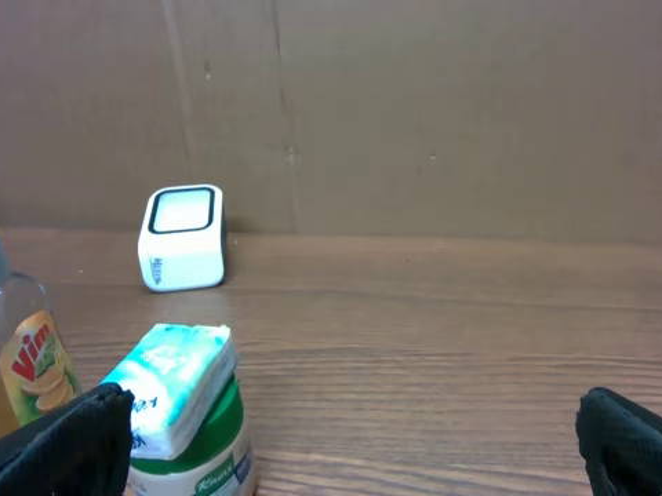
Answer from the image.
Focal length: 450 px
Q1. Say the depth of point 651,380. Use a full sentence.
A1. Point 651,380 sits 0.342 metres from the camera.

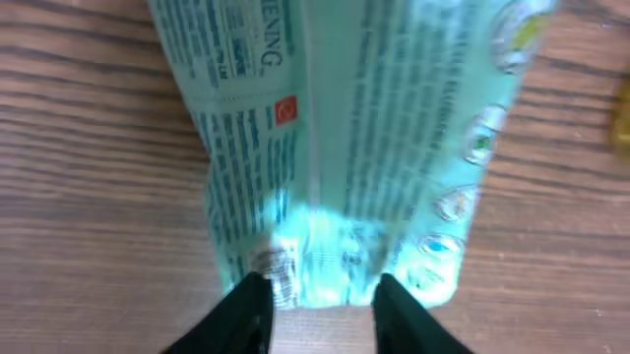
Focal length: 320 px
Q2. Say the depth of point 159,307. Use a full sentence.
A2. Point 159,307 sits 0.130 metres from the camera.

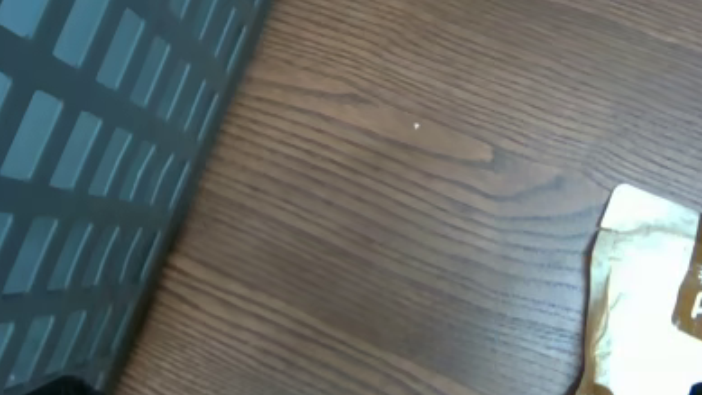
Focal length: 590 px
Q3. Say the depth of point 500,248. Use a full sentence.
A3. Point 500,248 sits 0.306 metres from the camera.

